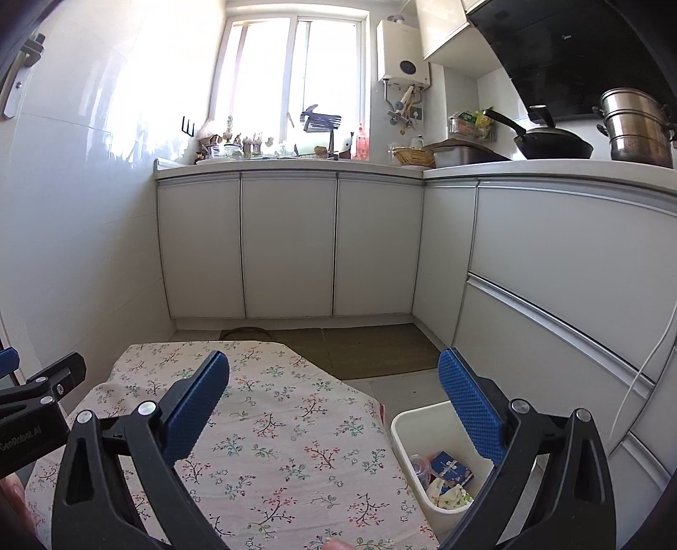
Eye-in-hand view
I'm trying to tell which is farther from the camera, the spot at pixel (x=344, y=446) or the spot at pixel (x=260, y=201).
The spot at pixel (x=260, y=201), it's more distant.
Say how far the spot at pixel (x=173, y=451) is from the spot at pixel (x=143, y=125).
roughly 1161 millimeters
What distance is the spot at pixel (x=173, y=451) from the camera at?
It's 58 millimeters away.
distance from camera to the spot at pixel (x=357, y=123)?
Approximately 1568 millimeters.
